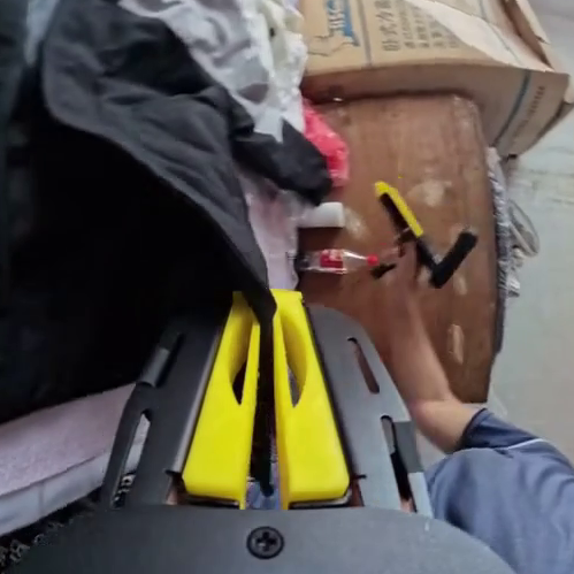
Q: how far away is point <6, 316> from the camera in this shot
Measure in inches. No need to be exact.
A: It's 8 inches away.
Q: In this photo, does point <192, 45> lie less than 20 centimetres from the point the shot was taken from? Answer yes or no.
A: No
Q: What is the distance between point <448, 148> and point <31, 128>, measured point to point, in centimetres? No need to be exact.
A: About 110 centimetres apart.
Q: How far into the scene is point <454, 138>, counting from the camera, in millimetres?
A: Roughly 941 millimetres from the viewpoint.
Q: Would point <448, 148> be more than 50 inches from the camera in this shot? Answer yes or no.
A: No
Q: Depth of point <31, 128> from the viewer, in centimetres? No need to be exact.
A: 20 centimetres from the camera.
